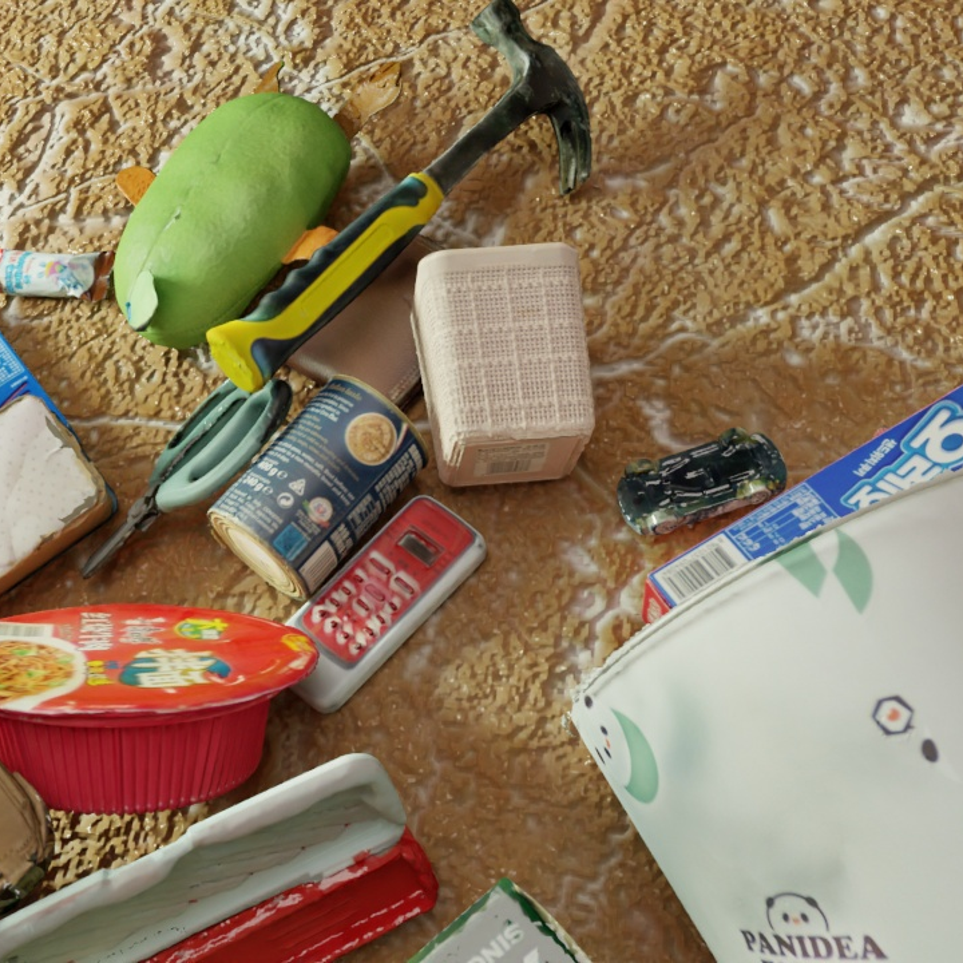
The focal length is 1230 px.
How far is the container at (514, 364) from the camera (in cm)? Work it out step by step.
Edges: (502, 246), (502, 483)
Physical size across the view ≈ 13.4 cm
Size in pixels = 483 - 246 = 237 px
Distance = focal length * physical size / size in pixels = 1230 * 13.4 / 237 = 69.5 cm
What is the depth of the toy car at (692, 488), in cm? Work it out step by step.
Edges: (619, 505), (781, 456)
Physical size across the view ≈ 9.3 cm
Size in pixels = sqrt((781 - 619)^2 + (505 - 456)^2) = 169 px
Distance = focal length * physical size / size in pixels = 1230 * 9.3 / 169 = 67.7 cm
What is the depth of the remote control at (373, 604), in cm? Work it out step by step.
Edges: (462, 519), (293, 689)
Physical size across the view ≈ 13.4 cm
Size in pixels = sqrt((462 - 293)^2 + (689 - 519)^2) = 240 px
Distance = focal length * physical size / size in pixels = 1230 * 13.4 / 240 = 68.7 cm
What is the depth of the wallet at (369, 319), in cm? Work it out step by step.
Edges: (298, 373), (430, 248)
Physical size across the view ≈ 11.5 cm
Size in pixels = sqrt((430 - 298)^2 + (373 - 248)^2) = 182 px
Distance = focal length * physical size / size in pixels = 1230 * 11.5 / 182 = 77.7 cm
